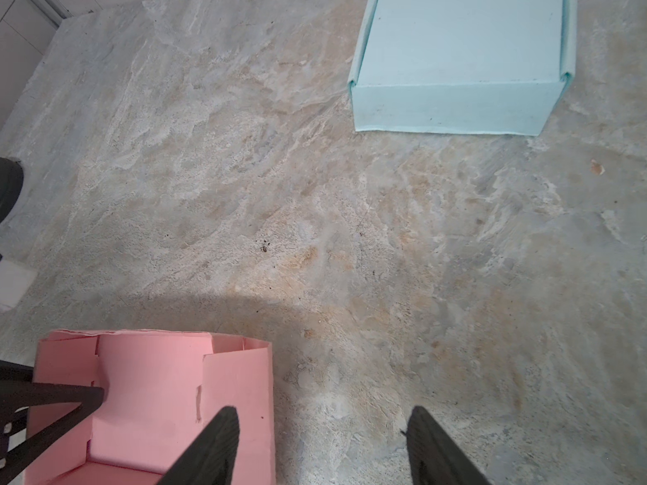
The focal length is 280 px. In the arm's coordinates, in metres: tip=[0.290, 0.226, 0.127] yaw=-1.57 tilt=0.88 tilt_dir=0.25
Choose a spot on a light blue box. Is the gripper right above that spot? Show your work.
Light blue box: at (465, 63)
Going straight down, the gripper lands at: (360, 401)
Gap right in the image ≈ 0.099 m
Gap up in the image ≈ 0.219 m
Image right, in the arm's axes = (cos(yaw), sin(yaw)) = (cos(-1.57), sin(-1.57)) = (0.001, -1.000)
Image up, in the arm's axes = (-sin(yaw), cos(yaw)) = (1.000, 0.001)
Move = gap right × image right + gap up × image up = 0.099 × (0.001, -1.000) + 0.219 × (1.000, 0.001) = (0.219, -0.099) m
Goal = tip + move = (0.290, 0.226) + (0.219, -0.099) = (0.509, 0.127) m
Length of the move = √(0.219² + (-0.099)²) = 0.240 m
Lined up (within 0.02 m)? 0.240 ≥ 0.02, so no
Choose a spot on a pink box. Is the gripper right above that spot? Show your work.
Pink box: at (170, 376)
Going straight down, the gripper lands at: (360, 401)
Gap right in the image ≈ -0.150 m
Gap up in the image ≈ 0.017 m
Image right, in the arm's axes = (cos(yaw), sin(yaw)) = (cos(-1.57), sin(-1.57)) = (0.001, -1.000)
Image up, in the arm's axes = (-sin(yaw), cos(yaw)) = (1.000, 0.001)
Move = gap right × image right + gap up × image up = -0.150 × (0.001, -1.000) + 0.017 × (1.000, 0.001) = (0.017, 0.150) m
Goal = tip + move = (0.290, 0.226) + (0.017, 0.150) = (0.307, 0.376) m
Length of the move = √(0.017² + 0.150²) = 0.151 m
Lined up (within 0.02 m)? 0.151 ≥ 0.02, so no
